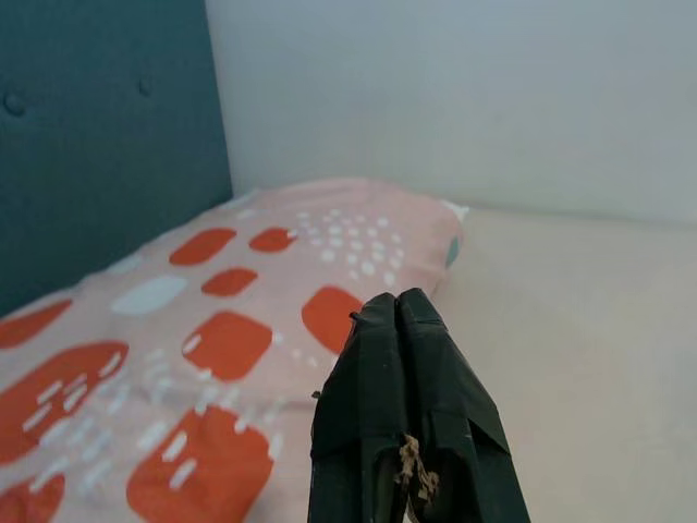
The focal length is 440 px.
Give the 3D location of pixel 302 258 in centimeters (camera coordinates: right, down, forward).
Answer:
(-4.2, 0.3, 39.9)

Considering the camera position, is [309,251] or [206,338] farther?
[309,251]

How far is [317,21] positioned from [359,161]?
256mm

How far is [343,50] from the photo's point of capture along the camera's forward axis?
2.570 feet

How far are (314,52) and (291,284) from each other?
0.577 meters

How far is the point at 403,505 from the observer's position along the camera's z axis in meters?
0.063

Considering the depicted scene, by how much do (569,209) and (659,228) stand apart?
148 mm

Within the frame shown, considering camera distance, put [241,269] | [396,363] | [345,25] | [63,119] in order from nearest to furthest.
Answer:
[396,363]
[241,269]
[63,119]
[345,25]

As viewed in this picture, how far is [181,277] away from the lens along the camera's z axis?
1.228ft

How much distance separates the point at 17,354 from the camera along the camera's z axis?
0.997 feet

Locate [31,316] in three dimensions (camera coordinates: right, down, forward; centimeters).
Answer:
(-25.5, 5.0, 35.3)

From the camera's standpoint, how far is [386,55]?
77.3 cm

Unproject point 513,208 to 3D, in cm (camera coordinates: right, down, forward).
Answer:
(31.0, -8.7, 82.7)

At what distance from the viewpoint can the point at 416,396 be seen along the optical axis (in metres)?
0.069

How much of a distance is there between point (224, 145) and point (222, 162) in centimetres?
3.7

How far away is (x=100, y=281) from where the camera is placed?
38.9cm

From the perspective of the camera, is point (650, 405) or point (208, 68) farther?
point (208, 68)

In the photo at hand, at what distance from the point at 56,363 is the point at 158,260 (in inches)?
5.36

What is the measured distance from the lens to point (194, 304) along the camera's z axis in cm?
33.6

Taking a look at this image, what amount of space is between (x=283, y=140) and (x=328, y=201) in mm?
403

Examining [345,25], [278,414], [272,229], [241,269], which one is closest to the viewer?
[278,414]

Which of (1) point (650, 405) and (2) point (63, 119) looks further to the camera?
(2) point (63, 119)

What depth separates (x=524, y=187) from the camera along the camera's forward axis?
2.668 ft
